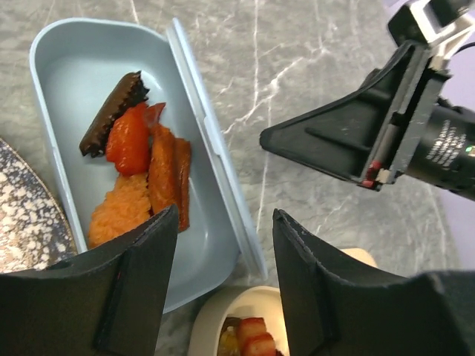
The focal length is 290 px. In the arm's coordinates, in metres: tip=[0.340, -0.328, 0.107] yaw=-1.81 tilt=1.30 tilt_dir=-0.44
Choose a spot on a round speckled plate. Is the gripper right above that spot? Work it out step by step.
Round speckled plate: pixel (37, 240)
Going straight down, the gripper lands at: (159, 237)
Offset right in the picture ~ -0.076 m
Offset up in the picture ~ -0.011 m
Picture right, in the arm's axes = (cos(yaw), sin(yaw)) = (cos(-1.81), sin(-1.81)) = (-0.237, -0.972)
Picture up, in the arm's axes = (-sin(yaw), cos(yaw)) = (0.972, -0.237)
Move = offset right * picture right + offset up * picture up = -0.076 * (-0.237, -0.972) + (-0.011) * (0.972, -0.237) = (0.007, 0.076) m
Goal = tip + move = (0.340, -0.328) + (0.007, 0.076) = (0.347, -0.252) m
Distance to move = sqrt(0.007**2 + 0.076**2) = 0.076 m
Lined up (within 0.02 m)? 0.076 >= 0.02, so no
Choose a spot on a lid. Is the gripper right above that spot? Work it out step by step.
Lid: pixel (226, 177)
Going straight down, the gripper lands at: (159, 237)
Offset right in the picture ~ 0.006 m
Offset up in the picture ~ 0.024 m
Picture right, in the arm's axes = (cos(yaw), sin(yaw)) = (cos(-1.81), sin(-1.81)) = (-0.237, -0.972)
Picture up, in the arm's axes = (-sin(yaw), cos(yaw)) = (0.972, -0.237)
Move = offset right * picture right + offset up * picture up = 0.006 * (-0.237, -0.972) + 0.024 * (0.972, -0.237) = (0.022, -0.012) m
Goal = tip + move = (0.340, -0.328) + (0.022, -0.012) = (0.362, -0.340) m
Distance to move = sqrt(0.022**2 + (-0.012)**2) = 0.025 m
Lined up (within 0.02 m)? 0.025 >= 0.02, so no
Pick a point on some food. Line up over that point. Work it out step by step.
Food: pixel (129, 93)
Going straight down, the gripper lands at: (159, 237)
Offset right in the picture ~ -0.045 m
Offset up in the picture ~ 0.089 m
Picture right, in the arm's axes = (cos(yaw), sin(yaw)) = (cos(-1.81), sin(-1.81)) = (-0.237, -0.972)
Picture up, in the arm's axes = (-sin(yaw), cos(yaw)) = (0.972, -0.237)
Move = offset right * picture right + offset up * picture up = -0.045 * (-0.237, -0.972) + 0.089 * (0.972, -0.237) = (0.097, 0.023) m
Goal = tip + move = (0.340, -0.328) + (0.097, 0.023) = (0.437, -0.305) m
Distance to move = sqrt(0.097**2 + 0.023**2) = 0.100 m
Already lined up (within 0.02 m)? 0.100 >= 0.02, so no
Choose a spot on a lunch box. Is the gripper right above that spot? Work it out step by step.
Lunch box: pixel (79, 55)
Going straight down, the gripper lands at: (159, 237)
Offset right in the picture ~ -0.079 m
Offset up in the picture ~ 0.117 m
Picture right, in the arm's axes = (cos(yaw), sin(yaw)) = (cos(-1.81), sin(-1.81)) = (-0.237, -0.972)
Picture up, in the arm's axes = (-sin(yaw), cos(yaw)) = (0.972, -0.237)
Move = offset right * picture right + offset up * picture up = -0.079 * (-0.237, -0.972) + 0.117 * (0.972, -0.237) = (0.132, 0.049) m
Goal = tip + move = (0.340, -0.328) + (0.132, 0.049) = (0.472, -0.279) m
Distance to move = sqrt(0.132**2 + 0.049**2) = 0.141 m
Lined up (within 0.02 m)? 0.141 >= 0.02, so no
